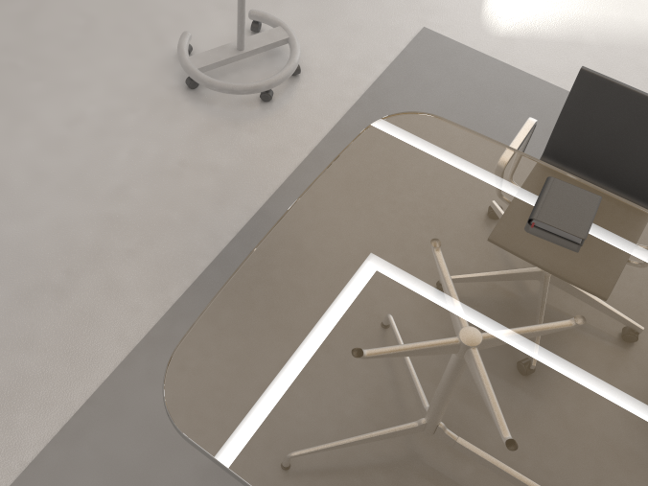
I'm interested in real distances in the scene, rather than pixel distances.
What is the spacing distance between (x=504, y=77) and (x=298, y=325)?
2163 mm

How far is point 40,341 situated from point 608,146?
6.69 feet

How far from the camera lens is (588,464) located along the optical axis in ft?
6.74

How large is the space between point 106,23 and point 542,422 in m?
2.80

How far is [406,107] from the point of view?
12.3ft

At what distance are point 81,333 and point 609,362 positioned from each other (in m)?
1.74

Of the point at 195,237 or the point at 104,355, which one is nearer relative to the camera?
the point at 104,355

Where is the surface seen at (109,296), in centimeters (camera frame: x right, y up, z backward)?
(-78, -20, -305)

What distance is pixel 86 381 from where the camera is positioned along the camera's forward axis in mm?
2837

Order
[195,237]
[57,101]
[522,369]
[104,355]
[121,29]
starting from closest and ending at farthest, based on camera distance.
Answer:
[522,369]
[104,355]
[195,237]
[57,101]
[121,29]

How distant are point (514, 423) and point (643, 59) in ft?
8.48

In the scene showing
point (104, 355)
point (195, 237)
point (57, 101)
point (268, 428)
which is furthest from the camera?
point (57, 101)

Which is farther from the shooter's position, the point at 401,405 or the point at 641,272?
the point at 641,272

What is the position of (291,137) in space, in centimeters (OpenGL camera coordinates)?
(-14, 45, -360)

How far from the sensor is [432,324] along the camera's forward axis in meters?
2.25

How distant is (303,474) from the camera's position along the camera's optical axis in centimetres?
197

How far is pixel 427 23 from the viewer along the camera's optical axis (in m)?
4.12

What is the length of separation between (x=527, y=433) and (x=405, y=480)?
333 millimetres

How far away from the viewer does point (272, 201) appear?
337 cm

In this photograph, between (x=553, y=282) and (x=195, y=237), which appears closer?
(x=553, y=282)

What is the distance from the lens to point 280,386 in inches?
82.5

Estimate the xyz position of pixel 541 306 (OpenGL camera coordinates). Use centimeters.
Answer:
(58, -17, -231)

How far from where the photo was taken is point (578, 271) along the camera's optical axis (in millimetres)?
2395
